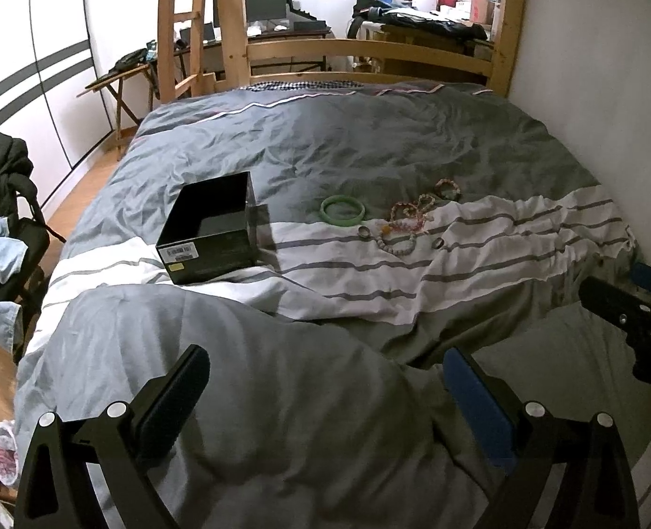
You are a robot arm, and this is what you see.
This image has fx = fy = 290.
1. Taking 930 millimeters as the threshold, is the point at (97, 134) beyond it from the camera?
yes
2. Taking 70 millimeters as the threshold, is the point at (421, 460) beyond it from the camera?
yes
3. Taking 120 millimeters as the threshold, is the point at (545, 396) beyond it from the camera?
yes
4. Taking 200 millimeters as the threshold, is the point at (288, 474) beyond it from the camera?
no
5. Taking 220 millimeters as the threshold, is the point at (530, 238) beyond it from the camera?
yes
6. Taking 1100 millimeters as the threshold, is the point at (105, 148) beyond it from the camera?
yes
